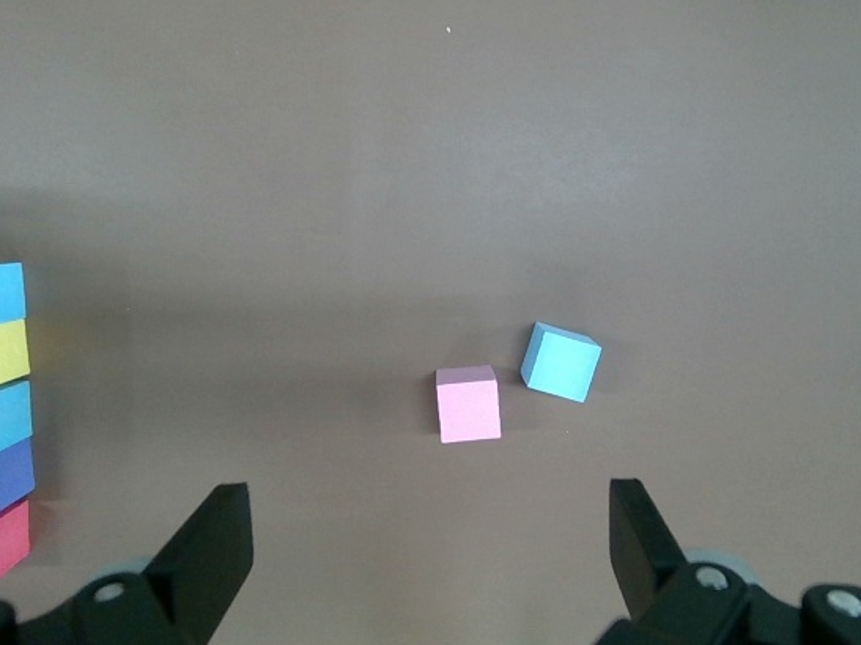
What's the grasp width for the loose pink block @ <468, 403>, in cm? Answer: Around 6.0 centimetres, I'd say.
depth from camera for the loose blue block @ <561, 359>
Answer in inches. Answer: Around 24.0 inches.
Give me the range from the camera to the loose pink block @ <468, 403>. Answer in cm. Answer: It's about 60.8 centimetres away.
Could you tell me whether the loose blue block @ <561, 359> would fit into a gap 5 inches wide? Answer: Yep.
